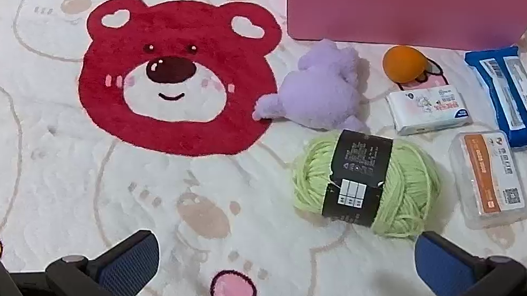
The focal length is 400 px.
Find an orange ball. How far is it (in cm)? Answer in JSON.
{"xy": [405, 63], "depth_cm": 39.9}
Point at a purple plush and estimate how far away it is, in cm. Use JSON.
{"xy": [322, 90], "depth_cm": 37.1}
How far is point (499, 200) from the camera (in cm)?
32.1
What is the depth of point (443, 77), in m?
0.424
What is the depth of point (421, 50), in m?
0.440
